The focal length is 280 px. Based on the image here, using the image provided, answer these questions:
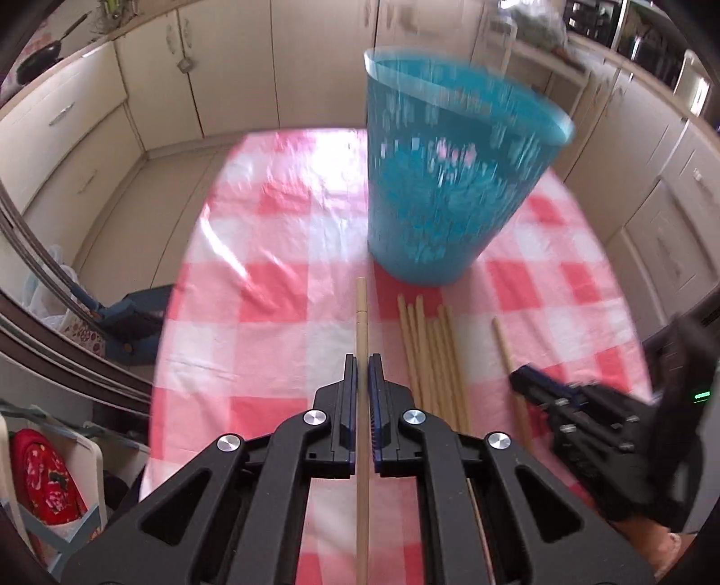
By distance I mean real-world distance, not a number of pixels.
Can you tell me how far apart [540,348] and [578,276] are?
5.02 inches

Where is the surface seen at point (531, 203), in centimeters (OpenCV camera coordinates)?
(23.4, -12.0, 30.8)

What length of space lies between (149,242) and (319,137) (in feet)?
2.658

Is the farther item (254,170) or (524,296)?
(254,170)

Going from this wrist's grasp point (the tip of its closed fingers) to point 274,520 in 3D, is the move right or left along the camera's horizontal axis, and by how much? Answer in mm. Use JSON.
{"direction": "left", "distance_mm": 16}

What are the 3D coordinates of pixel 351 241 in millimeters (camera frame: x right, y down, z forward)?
(-6, -47, 251)

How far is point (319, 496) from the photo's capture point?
0.467 ft

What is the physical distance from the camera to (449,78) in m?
0.164

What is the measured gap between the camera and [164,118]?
2.737ft

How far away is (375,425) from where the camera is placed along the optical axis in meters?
0.077

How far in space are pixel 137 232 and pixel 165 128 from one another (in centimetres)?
54.4

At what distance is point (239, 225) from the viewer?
25.0cm

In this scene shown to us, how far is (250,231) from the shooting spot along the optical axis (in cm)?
24.7

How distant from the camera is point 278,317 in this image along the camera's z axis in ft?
0.679

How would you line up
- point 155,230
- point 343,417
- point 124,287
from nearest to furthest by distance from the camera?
point 343,417
point 124,287
point 155,230

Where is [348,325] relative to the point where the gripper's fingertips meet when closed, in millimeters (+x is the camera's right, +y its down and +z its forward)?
(-7, -10, 79)

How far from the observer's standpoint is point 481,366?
0.648 ft

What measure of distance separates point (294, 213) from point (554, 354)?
283mm

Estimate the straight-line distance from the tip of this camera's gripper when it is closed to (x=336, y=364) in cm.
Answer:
6.6

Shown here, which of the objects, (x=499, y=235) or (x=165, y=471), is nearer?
(x=165, y=471)

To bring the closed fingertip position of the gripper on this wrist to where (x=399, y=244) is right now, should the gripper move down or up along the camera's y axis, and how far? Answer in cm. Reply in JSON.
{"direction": "up", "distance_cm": 6.9}

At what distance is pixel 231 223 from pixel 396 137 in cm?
19.1

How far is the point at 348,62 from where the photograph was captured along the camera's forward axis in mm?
762

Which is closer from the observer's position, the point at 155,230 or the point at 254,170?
the point at 254,170

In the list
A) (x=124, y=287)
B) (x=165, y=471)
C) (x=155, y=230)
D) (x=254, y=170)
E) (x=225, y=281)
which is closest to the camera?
(x=165, y=471)

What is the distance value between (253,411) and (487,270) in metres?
0.234

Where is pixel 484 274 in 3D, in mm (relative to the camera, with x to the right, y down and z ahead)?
(120, -17, 244)
